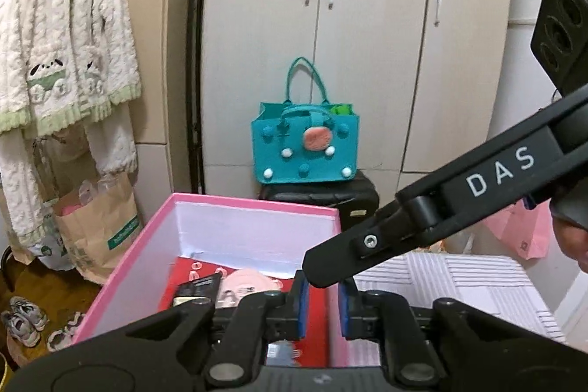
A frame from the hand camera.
Would getting the teal felt bag at pixel x=304, y=145 to the box at pixel x=254, y=204 involve moving it closer to the camera or farther from the camera?

Closer.

When the box at pixel x=254, y=204 is moved to the teal felt bag at pixel x=304, y=145, is the motion up or down in the image?

Up.

Is a gripper opening of 0.4 m wide enough to fit around the teal felt bag at pixel x=304, y=145? (Y/N)

Y.

